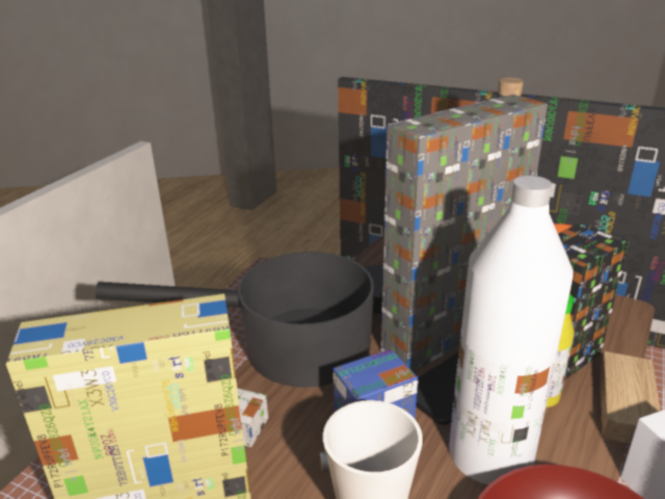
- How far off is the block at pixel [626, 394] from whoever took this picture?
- Approx. 68.8 cm
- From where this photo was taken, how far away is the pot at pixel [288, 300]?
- Approx. 87.2 cm
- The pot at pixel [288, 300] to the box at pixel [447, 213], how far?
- Approx. 29.2 cm
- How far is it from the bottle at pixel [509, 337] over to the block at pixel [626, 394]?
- Approx. 25.4 cm
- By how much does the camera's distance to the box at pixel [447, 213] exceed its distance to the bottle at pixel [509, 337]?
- Approx. 15.5 cm
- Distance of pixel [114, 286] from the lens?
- Approx. 73.0 cm
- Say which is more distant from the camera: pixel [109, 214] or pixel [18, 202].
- Pixel [109, 214]
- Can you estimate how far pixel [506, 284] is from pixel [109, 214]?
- Approx. 68.9 cm
